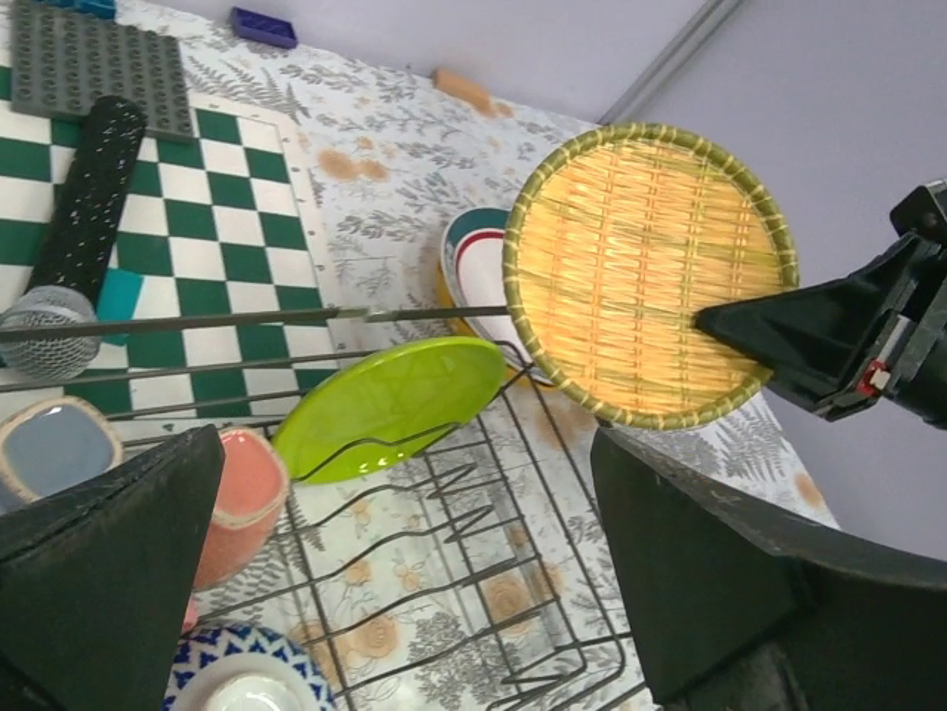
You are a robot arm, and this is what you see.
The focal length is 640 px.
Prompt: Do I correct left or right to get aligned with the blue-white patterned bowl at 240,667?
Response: The blue-white patterned bowl at 240,667? left.

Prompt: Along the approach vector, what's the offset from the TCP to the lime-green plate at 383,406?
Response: Close to 0.127 metres.

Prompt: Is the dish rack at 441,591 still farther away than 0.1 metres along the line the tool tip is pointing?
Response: No

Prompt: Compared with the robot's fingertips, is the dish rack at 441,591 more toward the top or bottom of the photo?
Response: The dish rack at 441,591 is closer to the bottom edge than the robot's fingertips.

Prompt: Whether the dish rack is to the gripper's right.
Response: Yes

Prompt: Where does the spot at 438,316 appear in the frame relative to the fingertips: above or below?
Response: In the frame, the spot at 438,316 is above the fingertips.

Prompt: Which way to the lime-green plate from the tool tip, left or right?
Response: Looks like left.

